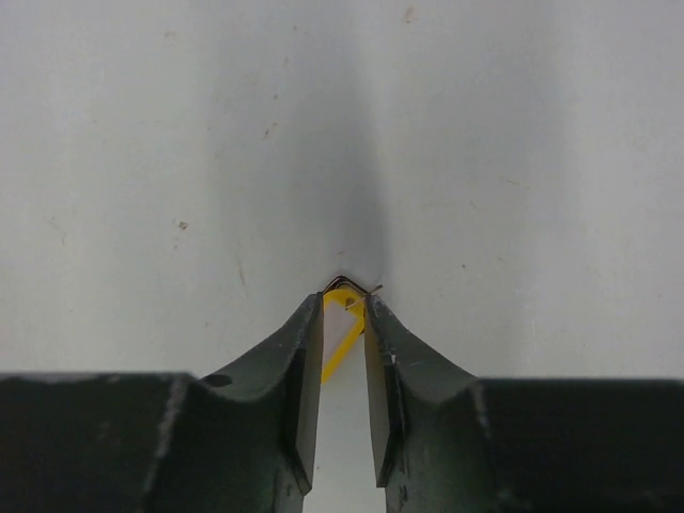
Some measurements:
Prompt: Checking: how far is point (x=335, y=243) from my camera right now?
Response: 18.0 cm

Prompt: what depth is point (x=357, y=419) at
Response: 18.1 cm

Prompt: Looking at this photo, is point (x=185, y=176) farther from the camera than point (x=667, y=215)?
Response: yep

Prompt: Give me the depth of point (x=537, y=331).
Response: 16.6 cm

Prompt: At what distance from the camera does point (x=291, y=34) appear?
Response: 18.1 cm

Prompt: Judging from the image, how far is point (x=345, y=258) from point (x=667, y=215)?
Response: 12.5 cm

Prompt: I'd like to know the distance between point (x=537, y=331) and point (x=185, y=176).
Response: 16.6 cm

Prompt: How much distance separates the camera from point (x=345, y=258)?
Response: 17.9 cm

